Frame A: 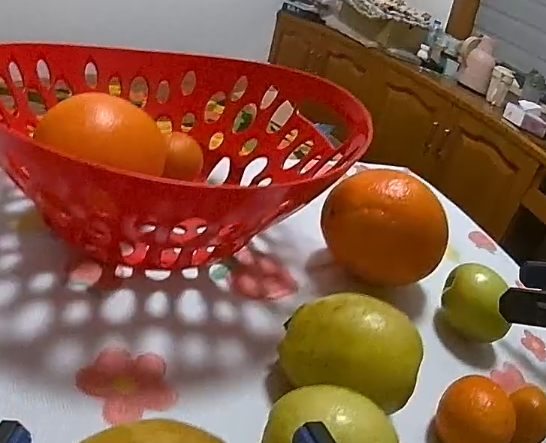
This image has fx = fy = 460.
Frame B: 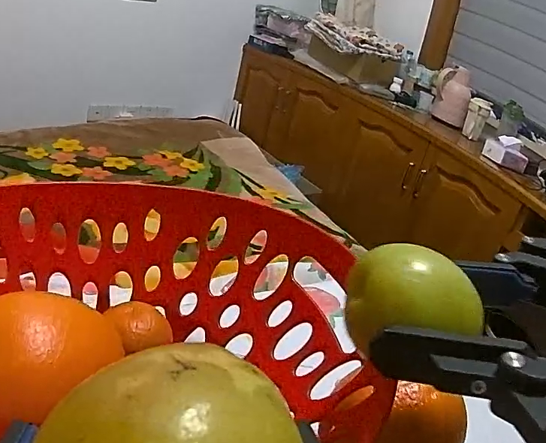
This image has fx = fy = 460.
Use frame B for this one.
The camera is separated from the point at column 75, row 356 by 6.9 inches.
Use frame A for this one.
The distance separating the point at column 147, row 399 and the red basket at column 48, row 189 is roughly 4.1 inches.
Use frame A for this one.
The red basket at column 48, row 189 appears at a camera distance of 7.3 inches.
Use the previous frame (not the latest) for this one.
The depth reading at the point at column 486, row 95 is 67.0 inches.
